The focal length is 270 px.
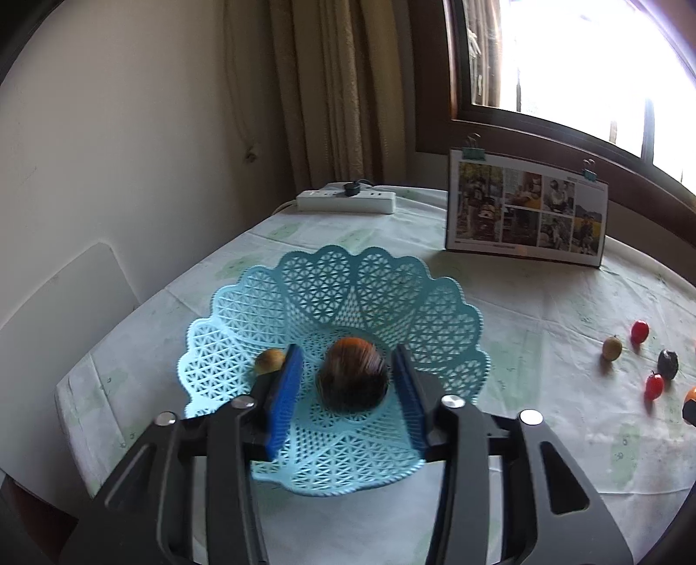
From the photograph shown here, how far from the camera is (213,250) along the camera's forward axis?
2.275ft

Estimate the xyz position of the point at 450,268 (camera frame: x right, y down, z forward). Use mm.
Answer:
(133, -21, 317)

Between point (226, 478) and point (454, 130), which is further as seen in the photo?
point (454, 130)

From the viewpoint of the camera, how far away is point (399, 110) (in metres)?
0.633

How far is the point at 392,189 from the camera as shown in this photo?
53.8 cm

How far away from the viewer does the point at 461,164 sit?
0.307 m

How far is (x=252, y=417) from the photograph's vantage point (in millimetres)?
72

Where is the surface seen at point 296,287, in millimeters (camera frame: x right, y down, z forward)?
(-47, 2, 258)

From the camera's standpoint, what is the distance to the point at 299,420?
0.575 feet

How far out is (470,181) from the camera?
0.313 m

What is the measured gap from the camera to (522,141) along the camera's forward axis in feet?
1.800

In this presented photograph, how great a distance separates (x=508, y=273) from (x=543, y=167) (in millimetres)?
169

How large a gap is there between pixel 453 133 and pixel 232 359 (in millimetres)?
803

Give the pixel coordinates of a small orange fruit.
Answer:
(353, 343)

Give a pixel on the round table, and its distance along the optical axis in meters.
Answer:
(544, 313), 0.238 meters

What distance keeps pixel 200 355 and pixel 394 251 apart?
27.1 centimetres

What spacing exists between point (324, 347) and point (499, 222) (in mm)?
287

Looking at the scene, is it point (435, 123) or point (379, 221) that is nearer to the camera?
point (379, 221)

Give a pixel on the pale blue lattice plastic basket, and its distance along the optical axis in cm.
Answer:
(435, 322), 20.8 cm

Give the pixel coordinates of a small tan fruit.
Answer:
(270,361)

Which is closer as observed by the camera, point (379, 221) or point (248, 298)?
point (248, 298)
